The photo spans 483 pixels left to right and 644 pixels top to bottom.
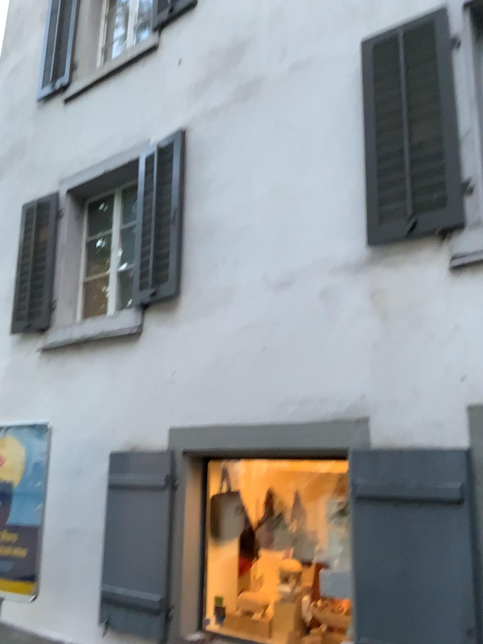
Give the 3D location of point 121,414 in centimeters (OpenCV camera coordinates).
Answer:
(-93, 72, 480)

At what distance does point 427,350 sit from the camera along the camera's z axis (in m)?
3.32

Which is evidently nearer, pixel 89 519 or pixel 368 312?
pixel 368 312

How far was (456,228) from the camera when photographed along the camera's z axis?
3.40 m

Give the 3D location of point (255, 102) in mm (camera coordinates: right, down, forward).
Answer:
(102, -1621, 4619)

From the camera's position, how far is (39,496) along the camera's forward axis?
4.63m

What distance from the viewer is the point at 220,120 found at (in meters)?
4.83

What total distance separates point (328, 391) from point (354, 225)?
103 centimetres

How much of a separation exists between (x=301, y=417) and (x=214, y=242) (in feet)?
5.07

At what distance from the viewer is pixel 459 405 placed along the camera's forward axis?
3.14 meters

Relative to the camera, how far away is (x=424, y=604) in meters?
2.99

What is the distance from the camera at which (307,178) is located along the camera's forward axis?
4.14m

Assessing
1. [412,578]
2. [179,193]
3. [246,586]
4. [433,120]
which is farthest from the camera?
[179,193]

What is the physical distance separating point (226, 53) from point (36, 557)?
4.11m

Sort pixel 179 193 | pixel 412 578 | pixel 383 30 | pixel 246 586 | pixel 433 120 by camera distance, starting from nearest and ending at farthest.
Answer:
pixel 412 578, pixel 433 120, pixel 383 30, pixel 246 586, pixel 179 193

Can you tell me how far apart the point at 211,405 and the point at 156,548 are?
3.42 feet

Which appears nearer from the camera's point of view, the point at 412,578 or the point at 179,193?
the point at 412,578

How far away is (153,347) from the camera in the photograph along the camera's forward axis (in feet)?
15.6

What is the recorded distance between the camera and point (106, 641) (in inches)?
171

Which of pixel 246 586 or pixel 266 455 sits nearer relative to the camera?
pixel 266 455

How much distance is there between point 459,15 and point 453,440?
2.46 metres

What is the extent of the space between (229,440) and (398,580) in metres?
1.40

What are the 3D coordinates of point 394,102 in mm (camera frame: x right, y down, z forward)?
(911, -1299, 3713)
